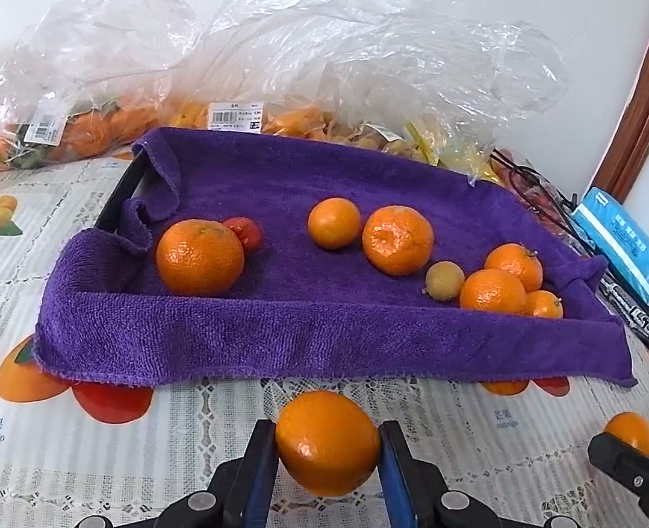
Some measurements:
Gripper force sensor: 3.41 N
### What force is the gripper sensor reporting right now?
The gripper force sensor reads 3.41 N.

### What's farther from the viewpoint: the spot at (x=614, y=259) or the spot at (x=562, y=468)?
the spot at (x=614, y=259)

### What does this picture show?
A gripper holds an orange fruit in front of a cloth-lined tray with several other fruits in it.

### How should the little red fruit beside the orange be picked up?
Grip it gently with light pressure so its soft skin doesn't get bruised.

### How far from the camera would you say the purple towel seen at (x=309, y=327) is? A rough figure will do.
14cm

### In this photo, does the spot at (x=52, y=129) lie less than 10cm from the point the shot was taken from? Yes or no?
no

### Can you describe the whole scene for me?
A table with a patterned, fruit-printed cover holds a tray lined with a purple towel, with orange citrus and a few smaller fruits inside. Clear plastic bags of fruit sit behind it, and a bright blue package lies off to the right. In front, black gripper jaws are holding a round orange fruit.

### From where the camera stands, is the small red fruit seen at (x=246, y=231) or the spot at (x=508, y=161) closer?
the small red fruit seen at (x=246, y=231)

